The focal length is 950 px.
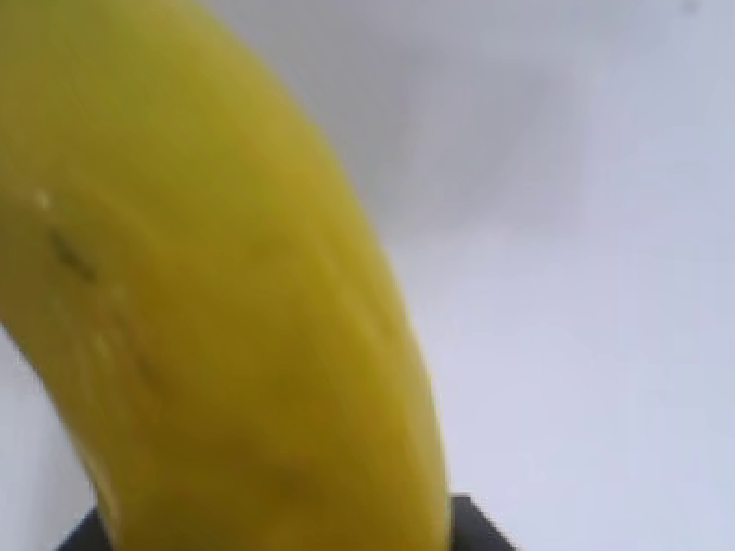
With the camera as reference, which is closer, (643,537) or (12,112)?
(12,112)

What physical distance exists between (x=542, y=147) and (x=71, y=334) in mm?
92

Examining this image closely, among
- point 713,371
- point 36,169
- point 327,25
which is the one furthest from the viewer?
point 713,371

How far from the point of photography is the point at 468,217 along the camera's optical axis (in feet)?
0.522

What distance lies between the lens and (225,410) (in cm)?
9.0

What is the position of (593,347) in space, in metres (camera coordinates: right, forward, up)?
(0.039, 0.168, -0.013)

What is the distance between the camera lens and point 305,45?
0.148 m

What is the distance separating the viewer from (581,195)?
16.1 cm

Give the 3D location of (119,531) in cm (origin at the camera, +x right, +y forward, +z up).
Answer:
(-2.6, 9.7, -2.7)

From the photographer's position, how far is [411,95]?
153 mm

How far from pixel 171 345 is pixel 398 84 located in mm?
76

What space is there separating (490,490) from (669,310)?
1.72 inches

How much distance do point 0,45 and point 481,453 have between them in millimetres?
111

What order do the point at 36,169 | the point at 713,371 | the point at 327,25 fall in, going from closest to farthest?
the point at 36,169
the point at 327,25
the point at 713,371

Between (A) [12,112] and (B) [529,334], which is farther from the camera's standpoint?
(B) [529,334]

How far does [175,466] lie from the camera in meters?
0.091

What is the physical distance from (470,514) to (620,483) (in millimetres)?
72

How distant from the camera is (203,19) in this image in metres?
0.144

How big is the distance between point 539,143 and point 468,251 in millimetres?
20

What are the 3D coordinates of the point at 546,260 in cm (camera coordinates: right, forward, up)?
(3.0, 16.3, 0.2)

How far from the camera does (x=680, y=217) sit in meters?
0.165

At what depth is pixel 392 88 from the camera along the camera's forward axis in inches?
5.98

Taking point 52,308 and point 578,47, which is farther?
point 578,47
